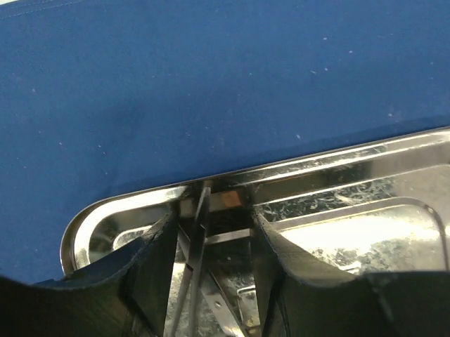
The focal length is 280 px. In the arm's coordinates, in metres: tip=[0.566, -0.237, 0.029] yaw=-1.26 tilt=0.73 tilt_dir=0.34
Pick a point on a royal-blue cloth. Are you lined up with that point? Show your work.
Royal-blue cloth: pixel (129, 95)
Going straight down, the gripper lands at: (214, 215)
Offset right in the picture ~ -0.045 m
Offset up in the picture ~ 0.064 m
Picture right, in the arm's axes = (cos(yaw), sin(yaw)) = (cos(-1.26), sin(-1.26)) = (0.306, -0.952)
Picture up, in the arm's axes = (-sin(yaw), cos(yaw)) = (0.952, 0.306)
Move = offset right * picture right + offset up * picture up = -0.045 * (0.306, -0.952) + 0.064 * (0.952, 0.306) = (0.047, 0.062) m
Target = tip + move = (0.566, -0.237) + (0.047, 0.062) = (0.613, -0.175) m
Length of the move = sqrt(0.047**2 + 0.062**2) = 0.078 m
Lined up (within 0.02 m)? 0.078 >= 0.02, so no
